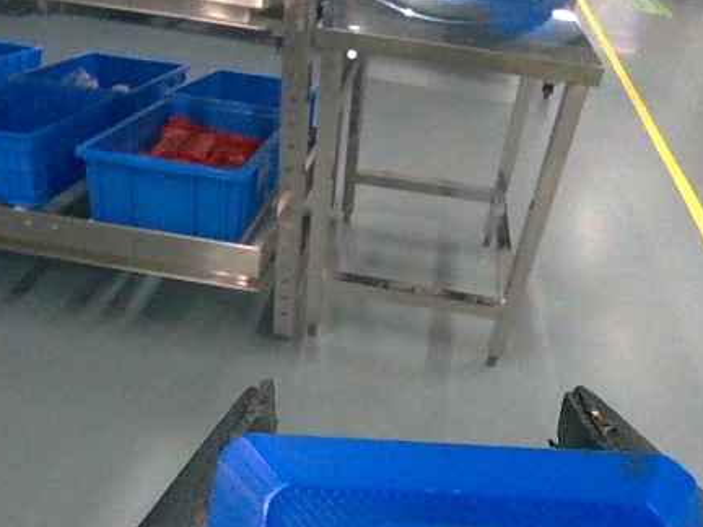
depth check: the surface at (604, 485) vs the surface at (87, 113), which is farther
The surface at (87, 113)
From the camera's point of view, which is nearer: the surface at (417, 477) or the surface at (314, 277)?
The surface at (417, 477)
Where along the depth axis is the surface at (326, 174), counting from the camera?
4.7 feet
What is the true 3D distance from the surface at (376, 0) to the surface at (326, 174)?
1.3 feet
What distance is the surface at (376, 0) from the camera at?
4.8 feet
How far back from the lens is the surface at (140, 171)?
4.4 feet
